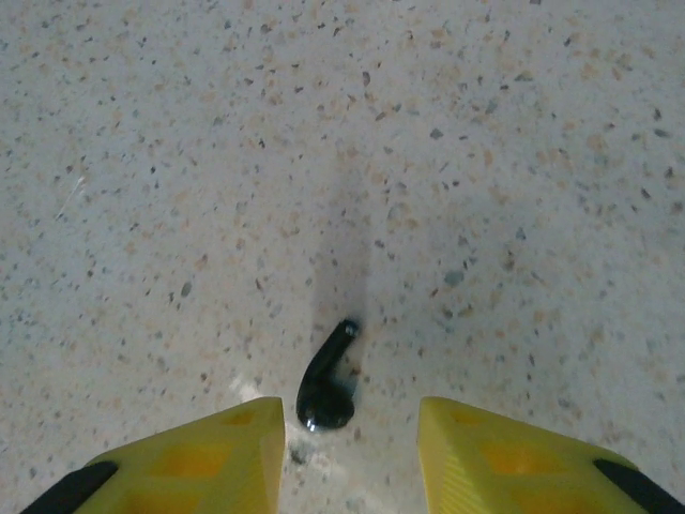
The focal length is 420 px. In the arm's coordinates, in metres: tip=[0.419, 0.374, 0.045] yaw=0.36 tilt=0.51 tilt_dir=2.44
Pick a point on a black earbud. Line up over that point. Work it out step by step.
Black earbud: pixel (324, 407)
Going straight down, the gripper lands at: (376, 379)
Offset right in the picture ≈ -0.014 m
Offset up in the picture ≈ -0.008 m
Picture right, in the arm's axes = (cos(yaw), sin(yaw)) = (cos(0.36), sin(0.36)) = (0.936, 0.352)
Picture up, in the arm's axes = (-sin(yaw), cos(yaw)) = (-0.352, 0.936)
Move = offset right · picture right + offset up · picture up = -0.014 · (0.936, 0.352) + (-0.008) · (-0.352, 0.936) = (-0.010, -0.012) m
Goal = tip + move = (0.419, 0.374) + (-0.010, -0.012) = (0.409, 0.362) m
Length of the move = √((-0.010)² + (-0.012)²) = 0.016 m
Lined up before moving (within 0.02 m)? 0.016 < 0.02, so yes
